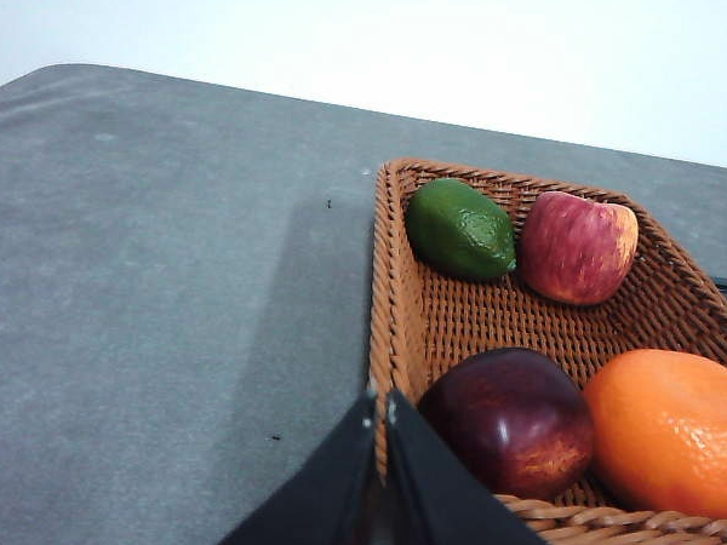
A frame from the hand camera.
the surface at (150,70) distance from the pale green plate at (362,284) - No pale green plate in view.
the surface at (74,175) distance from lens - 43.8cm.
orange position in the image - (676,430)
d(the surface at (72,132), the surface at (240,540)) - 52.2cm.
